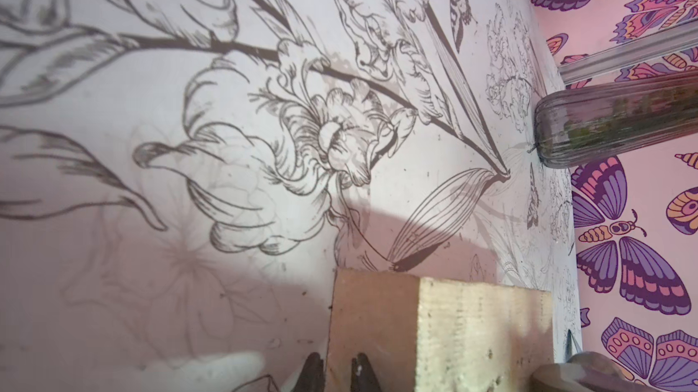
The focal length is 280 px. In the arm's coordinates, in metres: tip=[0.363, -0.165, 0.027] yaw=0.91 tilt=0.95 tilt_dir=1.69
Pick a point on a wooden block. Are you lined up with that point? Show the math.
Wooden block: pixel (430, 356)
Where the gripper would land if lowered straight down: (310, 356)
Error right in the picture ≈ 0.016 m
Error up in the picture ≈ 0.005 m
Picture right, in the arm's axes = (cos(yaw), sin(yaw)) = (cos(0.91), sin(0.91)) = (0.614, 0.790)
Picture up, in the arm's axes = (-sin(yaw), cos(yaw)) = (-0.790, 0.614)
Move = error right · picture right + error up · picture up = 0.016 · (0.614, 0.790) + 0.005 · (-0.790, 0.614) = (0.006, 0.016) m
Target = tip + move = (0.363, -0.165) + (0.006, 0.016) = (0.369, -0.149) m
Length of the move = √(0.006² + 0.016²) = 0.017 m
Lined up (within 0.02 m)? 0.017 < 0.02, so yes
